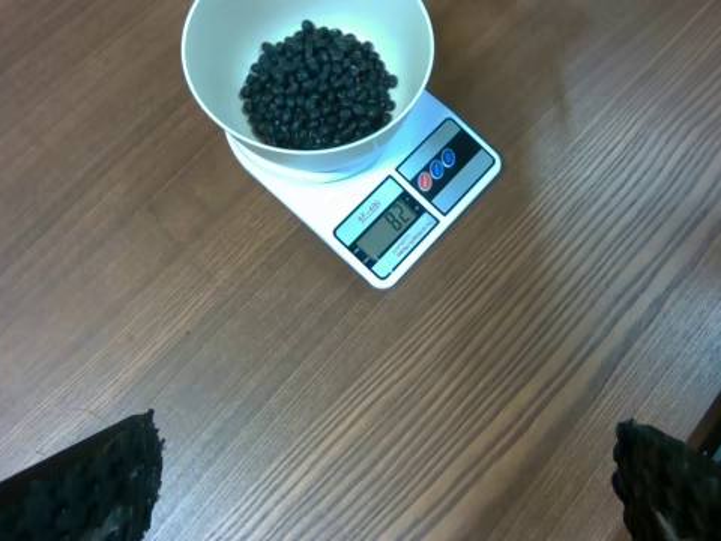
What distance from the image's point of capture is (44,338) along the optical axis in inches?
15.24

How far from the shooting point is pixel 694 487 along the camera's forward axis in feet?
0.231

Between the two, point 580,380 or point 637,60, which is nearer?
point 580,380

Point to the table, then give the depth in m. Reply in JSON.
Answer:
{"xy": [592, 302], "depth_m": 0.381}

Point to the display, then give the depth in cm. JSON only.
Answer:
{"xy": [392, 226], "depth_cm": 38.0}

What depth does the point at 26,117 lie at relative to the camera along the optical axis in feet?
1.417

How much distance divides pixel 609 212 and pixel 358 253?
217 millimetres

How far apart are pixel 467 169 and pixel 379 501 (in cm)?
26.3

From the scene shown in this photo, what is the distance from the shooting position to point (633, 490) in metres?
0.090

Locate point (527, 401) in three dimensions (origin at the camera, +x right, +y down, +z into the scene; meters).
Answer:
(0.129, 0.101, 0.365)

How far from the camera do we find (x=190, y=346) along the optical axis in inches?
15.05

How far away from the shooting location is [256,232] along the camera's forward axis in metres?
0.402

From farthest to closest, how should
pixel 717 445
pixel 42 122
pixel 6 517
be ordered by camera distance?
pixel 42 122 → pixel 717 445 → pixel 6 517

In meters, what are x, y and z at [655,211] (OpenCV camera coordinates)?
(0.253, -0.051, 0.398)

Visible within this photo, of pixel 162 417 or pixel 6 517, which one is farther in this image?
pixel 162 417

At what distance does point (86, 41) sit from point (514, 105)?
0.384m

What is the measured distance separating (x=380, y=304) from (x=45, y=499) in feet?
1.054

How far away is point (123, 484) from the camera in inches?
3.42

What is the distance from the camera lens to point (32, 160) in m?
0.423
